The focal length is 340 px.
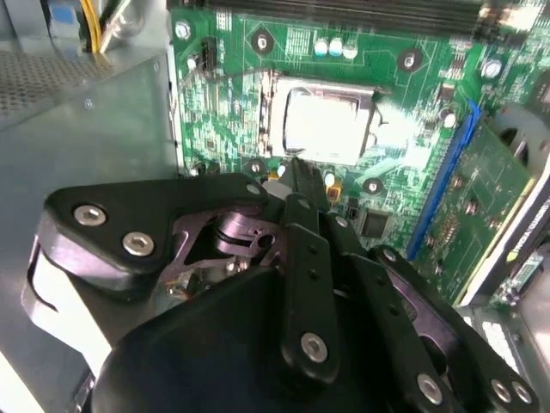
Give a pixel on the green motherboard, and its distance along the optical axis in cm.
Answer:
[430,216], 20.4 cm

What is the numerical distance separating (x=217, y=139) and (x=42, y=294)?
15.3cm

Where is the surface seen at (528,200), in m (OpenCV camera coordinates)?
(0.094, -0.002, 0.124)

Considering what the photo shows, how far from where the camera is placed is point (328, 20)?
0.522 ft

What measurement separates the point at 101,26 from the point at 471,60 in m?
0.186

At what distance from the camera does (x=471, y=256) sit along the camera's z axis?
0.150 meters

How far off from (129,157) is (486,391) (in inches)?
6.86

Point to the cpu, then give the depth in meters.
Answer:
(322, 125), 0.190 meters

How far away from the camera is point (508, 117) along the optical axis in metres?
0.146

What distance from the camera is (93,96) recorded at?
0.142 meters

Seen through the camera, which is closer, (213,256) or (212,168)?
(213,256)

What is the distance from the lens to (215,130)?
0.211m

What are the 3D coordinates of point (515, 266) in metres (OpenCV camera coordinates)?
(0.102, 0.026, 0.143)

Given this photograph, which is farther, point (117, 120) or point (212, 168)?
point (212, 168)

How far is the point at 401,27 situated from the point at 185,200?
0.132 m

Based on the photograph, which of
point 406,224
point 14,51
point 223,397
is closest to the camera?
point 223,397

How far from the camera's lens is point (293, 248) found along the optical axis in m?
0.090

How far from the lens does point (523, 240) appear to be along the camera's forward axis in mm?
135

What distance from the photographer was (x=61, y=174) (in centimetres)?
13.2
